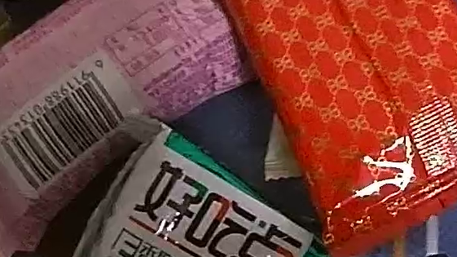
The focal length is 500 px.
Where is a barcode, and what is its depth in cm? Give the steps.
Pixel: (83, 117)
Edges: (46, 108), (80, 155)
Size in the image = sqrt((80 - 46)^2 + (155 - 108)^2) = 58 px
Physical size ≈ 1.8 cm
Distance from the camera = focal length * physical size / size in the image = 500 * 1.8 / 58 = 15.5 cm
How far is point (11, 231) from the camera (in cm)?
14.6
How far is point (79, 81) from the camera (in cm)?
15.2
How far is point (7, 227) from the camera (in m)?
0.147
